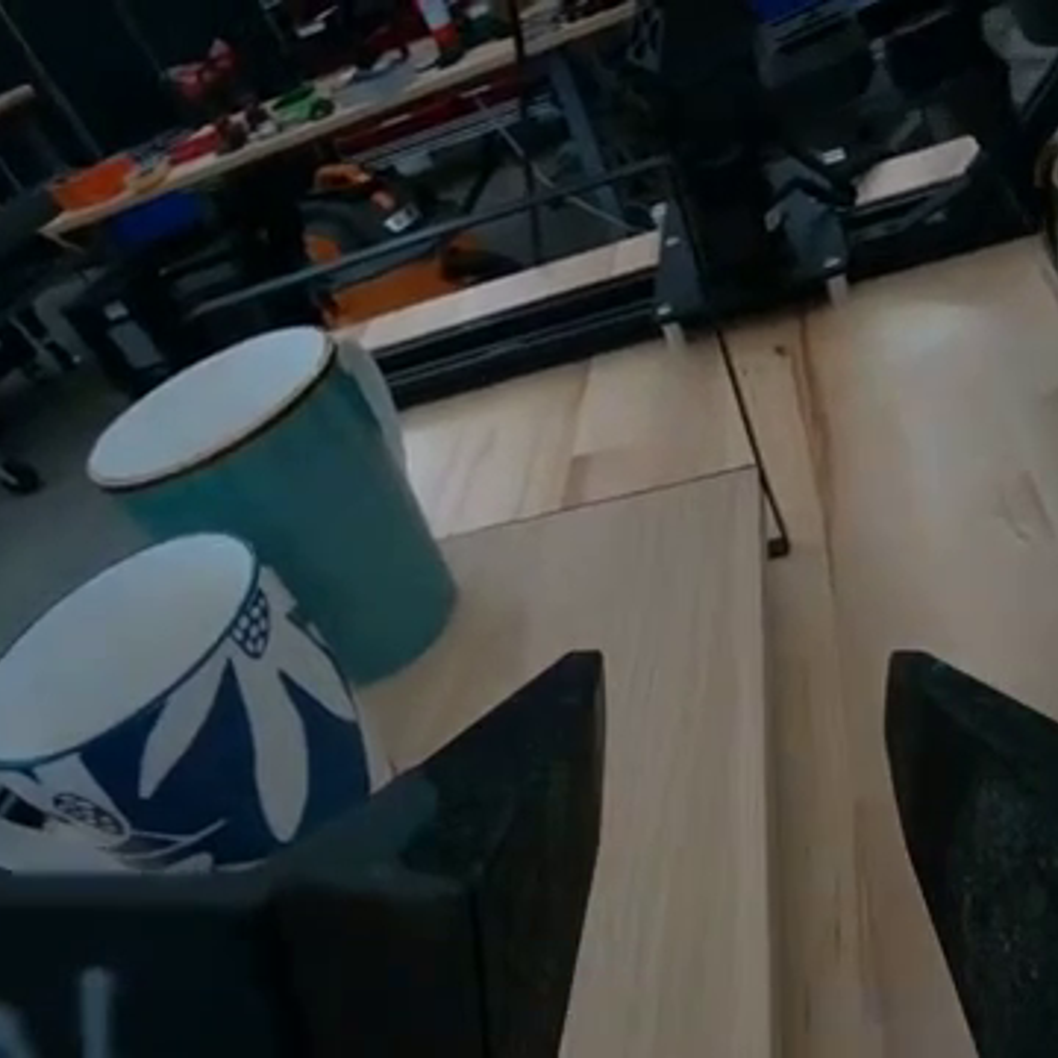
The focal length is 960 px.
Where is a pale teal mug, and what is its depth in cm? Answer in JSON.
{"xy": [254, 454], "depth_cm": 30.9}
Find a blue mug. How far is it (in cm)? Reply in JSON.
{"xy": [163, 721], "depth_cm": 23.5}
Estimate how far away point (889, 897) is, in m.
0.282
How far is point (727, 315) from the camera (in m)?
0.607
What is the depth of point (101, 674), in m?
0.246
